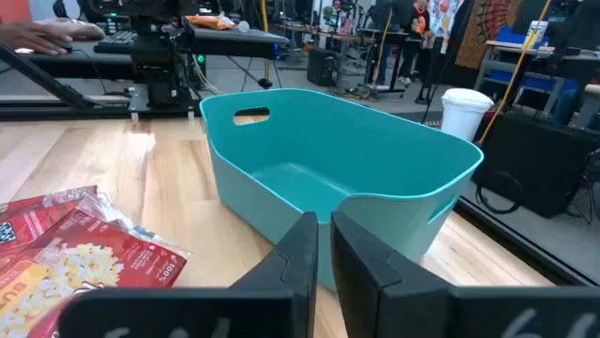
- the teal basket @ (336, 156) offset from the jaw tips along pointing direction (centimetres): 31.0
- sideways offset of the teal basket from fingertips (centimetres; positive means right): +4.1
